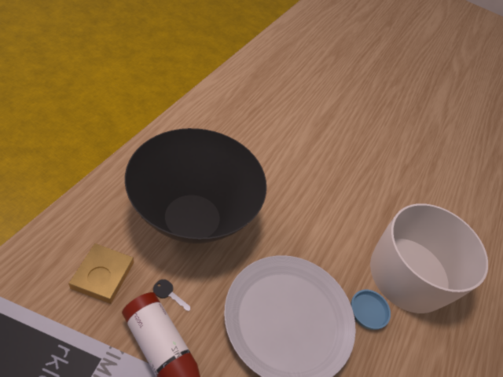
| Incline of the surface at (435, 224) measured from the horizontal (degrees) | 87 degrees |
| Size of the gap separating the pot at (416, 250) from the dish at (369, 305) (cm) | 1.0 cm |
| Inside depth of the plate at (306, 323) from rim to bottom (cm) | 1.6 cm |
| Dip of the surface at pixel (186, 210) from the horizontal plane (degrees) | 0 degrees |
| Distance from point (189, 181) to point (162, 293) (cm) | 17.3 cm |
